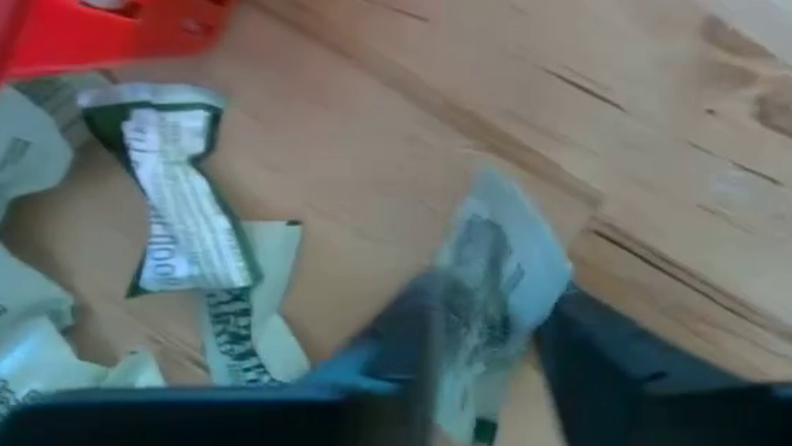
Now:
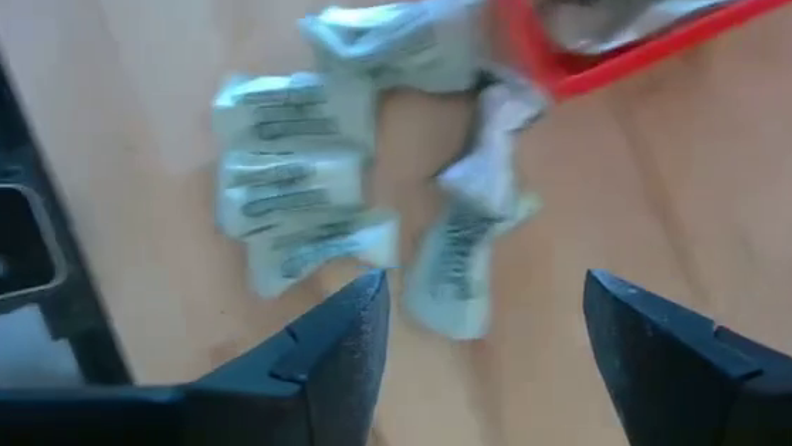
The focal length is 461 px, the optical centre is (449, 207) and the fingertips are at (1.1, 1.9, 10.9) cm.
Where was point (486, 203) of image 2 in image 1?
[215, 276]
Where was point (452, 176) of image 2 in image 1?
[147, 280]
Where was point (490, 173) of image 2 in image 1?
[189, 242]
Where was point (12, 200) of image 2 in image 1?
out of view
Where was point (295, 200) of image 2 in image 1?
out of view
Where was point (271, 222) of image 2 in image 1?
out of view
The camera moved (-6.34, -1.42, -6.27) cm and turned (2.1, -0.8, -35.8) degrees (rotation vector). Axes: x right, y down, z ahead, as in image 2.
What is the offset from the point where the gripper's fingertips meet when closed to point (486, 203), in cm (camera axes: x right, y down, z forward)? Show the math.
Same point in image 1: (215, 276)
Lens distortion: small
With the camera's turn undone = (215, 276) rotated by (-2.1, 0.8, 35.8) degrees = (221, 144)
Shift in x = 221 − 486 = -265 px
Pixels from centre = 221 − 449 = -228 px
Depth = (focal length × move right − pixels from centre × move ahead) ÷ shift = (461 × (-6.34) − (-228) × (-6.27)) ÷ (-265) = (-2922.74 − 1429.56) ÷ (-265) = -4352.3 ÷ (-265) = 16.4 cm
Right of the camera = (x − centre x) × depth ÷ focal length = (486 − 449) × 16.4 ÷ 461 = 1.3 cm
Down from the camera = (y − centre y) × depth ÷ focal length = (203 − 207) × 16.4 ÷ 461 = -0.1 cm
From the fingertips = (right, down, depth) − fingertips = (1.3, -0.1, 16.4) − (1.1, 1.9, 10.9) = (0.2, -2.0, 5.5) cm
Between the fingers? no
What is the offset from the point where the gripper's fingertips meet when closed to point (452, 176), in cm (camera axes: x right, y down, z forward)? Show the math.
Same point in image 1: (147, 280)
Lens distortion: small
With the camera's turn undone = (147, 280) rotated by (-2.1, 0.8, 35.8) degrees = (165, 108)
Shift in x = 165 − 452 = -287 px
Pixels from centre = 165 − 449 = -284 px
Depth = (focal length × move right − pixels from centre × move ahead) ÷ shift = (461 × (-6.34) − (-284) × (-6.27)) ÷ (-287) = (-2922.74 − 1780.68) ÷ (-287) = -4703.42 ÷ (-287) = 16.4 cm
Right of the camera = (x − centre x) × depth ÷ focal length = (452 − 449) × 16.4 ÷ 461 = 0.1 cm
Down from the camera = (y − centre y) × depth ÷ focal length = (176 − 207) × 16.4 ÷ 461 = -1.1 cm
From the fingertips = (right, down, depth) − fingertips = (0.1, -1.1, 16.4) − (1.1, 1.9, 10.9) = (-1.0, -3.0, 5.5) cm
Between the fingers? no
